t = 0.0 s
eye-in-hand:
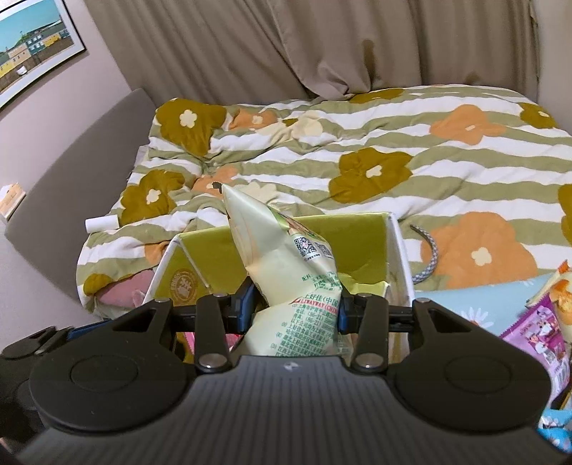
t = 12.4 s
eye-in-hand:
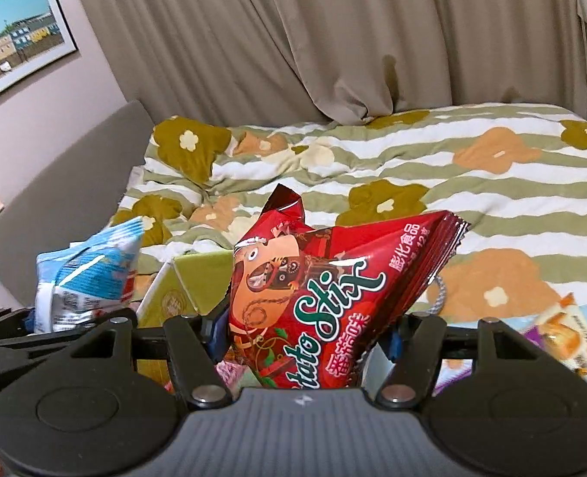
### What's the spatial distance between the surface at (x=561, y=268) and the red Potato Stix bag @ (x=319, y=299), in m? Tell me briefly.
It's about 0.651 m.

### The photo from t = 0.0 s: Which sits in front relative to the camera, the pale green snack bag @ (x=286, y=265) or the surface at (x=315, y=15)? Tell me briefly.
It's the pale green snack bag @ (x=286, y=265).

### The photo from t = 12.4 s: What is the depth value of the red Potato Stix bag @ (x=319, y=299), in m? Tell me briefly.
Its depth is about 0.106 m.

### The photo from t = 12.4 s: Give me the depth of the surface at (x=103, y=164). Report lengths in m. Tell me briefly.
Roughly 1.167 m.

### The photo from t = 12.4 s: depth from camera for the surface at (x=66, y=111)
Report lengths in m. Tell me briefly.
Estimated at 1.070 m.

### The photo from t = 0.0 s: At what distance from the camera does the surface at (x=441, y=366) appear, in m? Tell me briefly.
Depth: 0.048 m.

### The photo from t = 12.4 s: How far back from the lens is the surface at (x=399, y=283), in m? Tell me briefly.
Looks like 0.097 m.

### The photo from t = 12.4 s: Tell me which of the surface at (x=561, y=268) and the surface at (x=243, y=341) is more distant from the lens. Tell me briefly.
The surface at (x=561, y=268).

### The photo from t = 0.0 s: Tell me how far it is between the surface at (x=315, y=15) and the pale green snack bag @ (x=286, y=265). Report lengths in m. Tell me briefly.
Estimated: 1.132 m.

